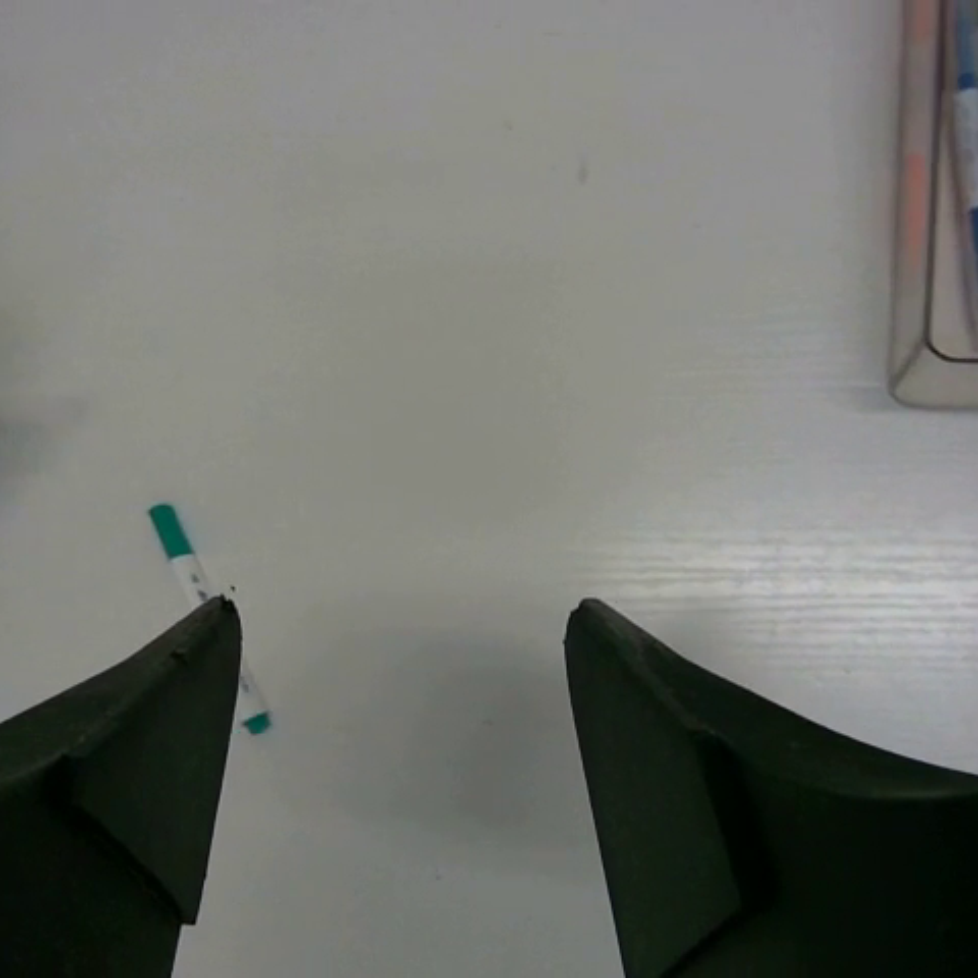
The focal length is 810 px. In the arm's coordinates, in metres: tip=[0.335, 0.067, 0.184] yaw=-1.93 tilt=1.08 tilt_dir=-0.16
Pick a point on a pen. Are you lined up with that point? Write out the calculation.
Pen: pixel (970, 127)
Going straight down, the gripper lands at: (569, 634)
Error right in the picture: about 0.164 m
Error up in the picture: about 0.190 m
Picture right, in the arm's axes = (cos(yaw), sin(yaw)) = (cos(-1.93), sin(-1.93)) = (-0.352, -0.936)
Picture up, in the arm's axes = (-sin(yaw), cos(yaw)) = (0.936, -0.352)
Move = error right * picture right + error up * picture up = 0.164 * (-0.352, -0.936) + 0.190 * (0.936, -0.352) = (0.120, -0.220) m
Target = tip + move = (0.335, 0.067) + (0.120, -0.220) = (0.455, -0.153) m
Distance to move = sqrt(0.120^2 + (-0.220)^2) = 0.251 m
Lined up (within 0.02 m)? 0.251 >= 0.02, so no
